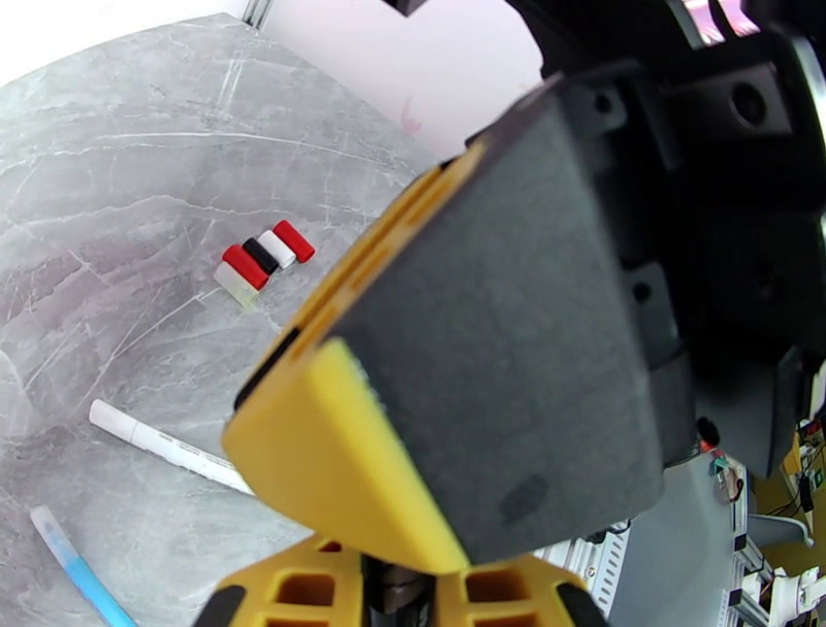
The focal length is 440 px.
Prompt: Suppose a robot must pull the white pen seen at (109, 419), not push it, so it lines up with the image centre. Which side of the white pen seen at (109, 419) should the gripper hold, right or left?
Response: Right

Prompt: Should a rope on the blue pen seen at (84, 582) be pulled leftwards to centre it in the frame?
Response: No

Prompt: If the image centre were the origin and the x-axis pointed right, would the white pen seen at (109, 419)'s x value be positive or negative?
Response: Negative

